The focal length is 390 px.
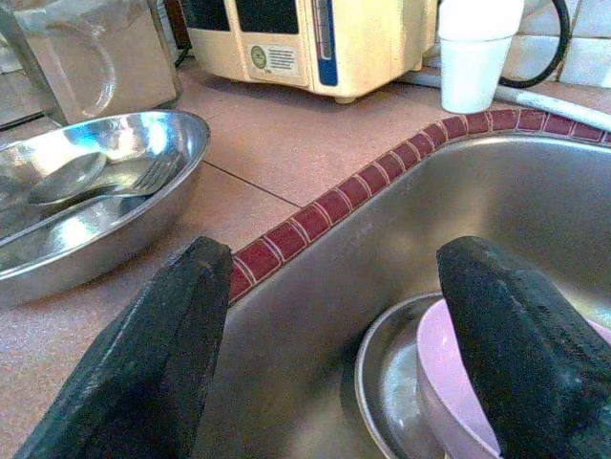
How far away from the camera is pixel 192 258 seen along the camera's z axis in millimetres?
82

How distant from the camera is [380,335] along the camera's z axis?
0.293 meters

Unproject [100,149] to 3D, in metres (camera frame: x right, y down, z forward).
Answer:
(-0.145, -0.053, 0.273)

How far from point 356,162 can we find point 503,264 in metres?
0.185

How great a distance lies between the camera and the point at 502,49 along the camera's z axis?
0.261 metres

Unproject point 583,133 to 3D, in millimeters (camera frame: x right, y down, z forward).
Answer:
(188, -61, 254)

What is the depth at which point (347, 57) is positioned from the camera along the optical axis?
0.903 feet

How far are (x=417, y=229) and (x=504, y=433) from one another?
21.7cm

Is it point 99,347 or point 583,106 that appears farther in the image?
point 583,106

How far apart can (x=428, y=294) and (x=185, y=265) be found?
0.261m

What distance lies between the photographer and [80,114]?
324 millimetres

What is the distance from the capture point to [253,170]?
261 mm

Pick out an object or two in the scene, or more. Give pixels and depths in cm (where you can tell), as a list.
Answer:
- purple bowl (450, 391)
- steel dish (381, 401): 26.6 cm

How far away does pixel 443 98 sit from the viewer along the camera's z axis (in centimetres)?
29.8

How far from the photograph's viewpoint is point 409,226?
0.275 metres

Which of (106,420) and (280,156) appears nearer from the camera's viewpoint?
(106,420)

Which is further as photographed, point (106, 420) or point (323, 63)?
point (323, 63)

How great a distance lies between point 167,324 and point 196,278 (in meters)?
0.013
